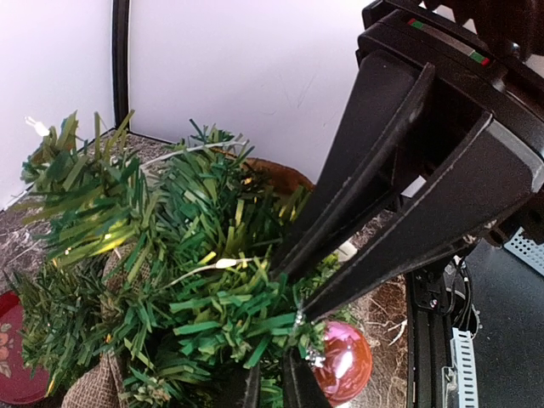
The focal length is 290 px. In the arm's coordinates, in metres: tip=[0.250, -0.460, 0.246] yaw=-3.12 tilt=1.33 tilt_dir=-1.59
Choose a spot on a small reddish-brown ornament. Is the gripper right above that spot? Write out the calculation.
Small reddish-brown ornament: pixel (342, 377)
Spot straight below the gripper: (271, 359)
Gap right in the picture ≈ 0.039 m
Gap up in the picture ≈ 0.002 m
Picture right, in the arm's axes = (cos(yaw), sin(yaw)) = (cos(-3.12), sin(-3.12)) = (-1.000, -0.022)
Picture up, in the arm's axes = (-sin(yaw), cos(yaw)) = (0.022, -1.000)
Move = gap right · picture right + gap up · picture up = 0.039 · (-1.000, -0.022) + 0.002 · (0.022, -1.000) = (-0.039, -0.003) m
Target = tip + move = (0.250, -0.460) + (-0.039, -0.003) = (0.211, -0.463) m
Distance to move = √((-0.039)² + (-0.003)²) = 0.039 m
Lined up (within 0.02 m)? 0.039 ≥ 0.02, so no
